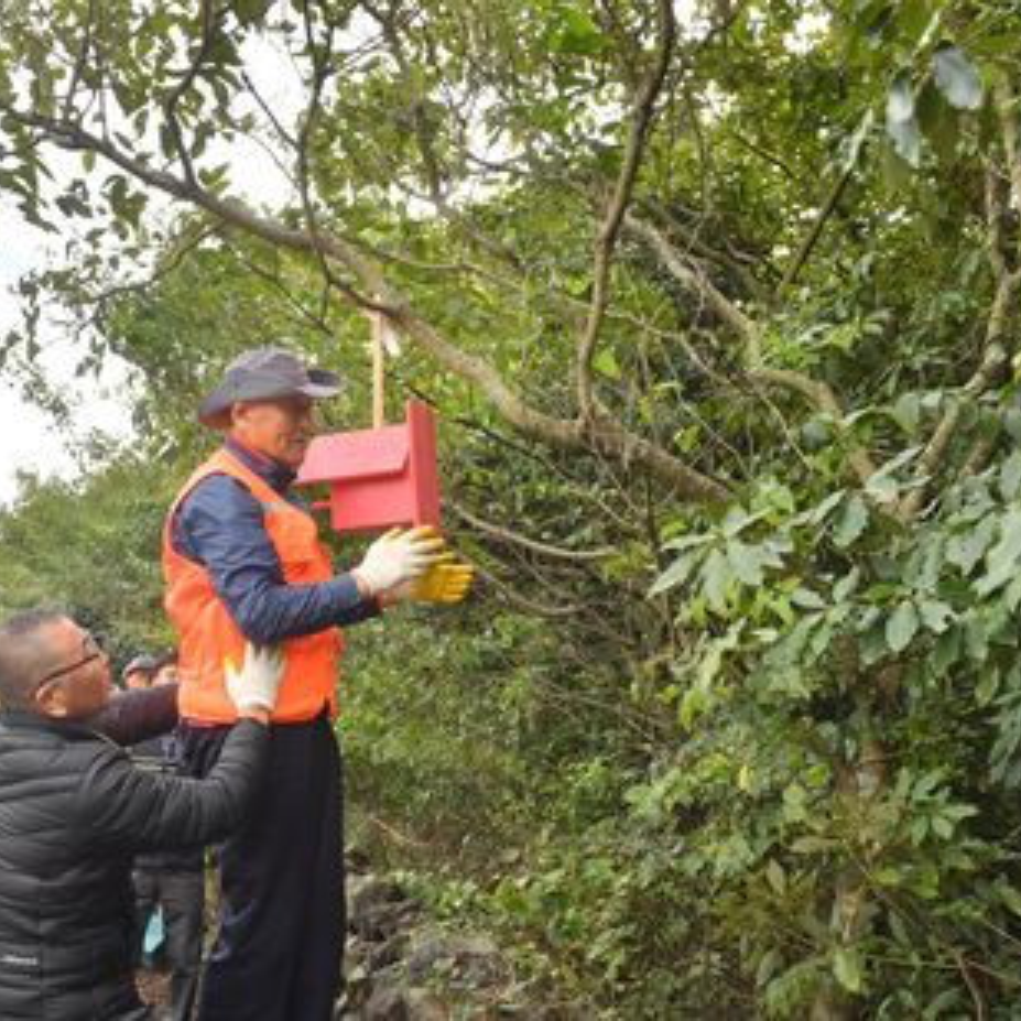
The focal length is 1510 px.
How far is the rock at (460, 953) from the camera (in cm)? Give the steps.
Opposite edges: (405, 954), (501, 957)
True size ≈ 35.2 cm
Apparent size = √((501 − 405)² + (957 − 954)²) = 96 px
Depth = focal length × true size / apparent size = 1510 × 35.2 / 96 = 553.7 cm
